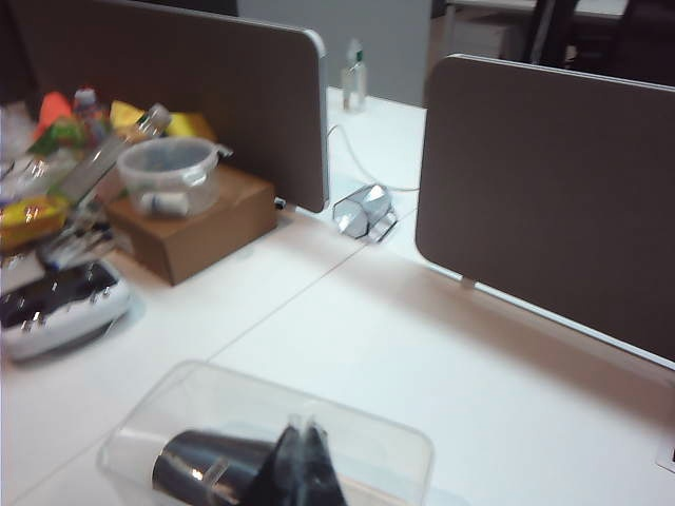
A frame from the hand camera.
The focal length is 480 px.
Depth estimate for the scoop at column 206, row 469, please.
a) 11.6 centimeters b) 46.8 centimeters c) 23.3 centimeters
b)
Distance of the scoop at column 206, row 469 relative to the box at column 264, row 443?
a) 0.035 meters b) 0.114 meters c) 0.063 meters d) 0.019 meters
c)
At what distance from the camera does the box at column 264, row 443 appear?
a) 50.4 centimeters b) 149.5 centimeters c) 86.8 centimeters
a)
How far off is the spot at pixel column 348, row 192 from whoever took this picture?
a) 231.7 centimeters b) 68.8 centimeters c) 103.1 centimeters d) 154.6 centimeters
c)
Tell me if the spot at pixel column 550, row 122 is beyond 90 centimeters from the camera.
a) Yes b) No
b)
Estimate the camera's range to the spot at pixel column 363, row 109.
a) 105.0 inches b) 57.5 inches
b)
